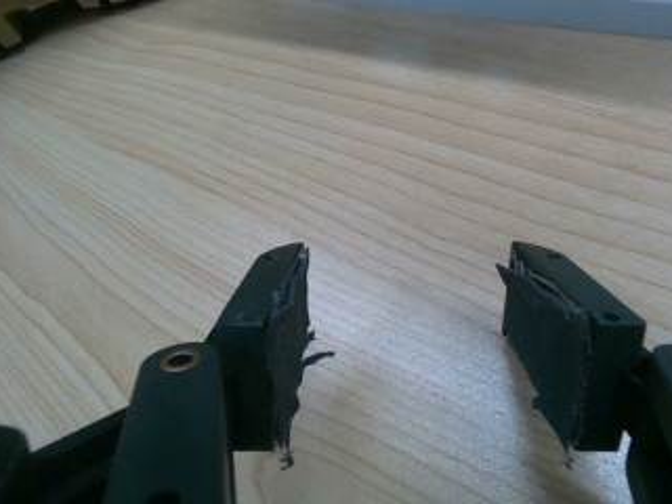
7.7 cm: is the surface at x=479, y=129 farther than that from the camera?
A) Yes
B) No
A) Yes
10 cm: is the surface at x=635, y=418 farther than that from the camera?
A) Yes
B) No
B) No
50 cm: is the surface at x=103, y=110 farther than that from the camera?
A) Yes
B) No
B) No
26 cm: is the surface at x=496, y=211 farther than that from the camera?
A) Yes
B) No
B) No
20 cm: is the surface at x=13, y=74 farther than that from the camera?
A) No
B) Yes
B) Yes
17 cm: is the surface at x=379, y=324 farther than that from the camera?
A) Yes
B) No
B) No
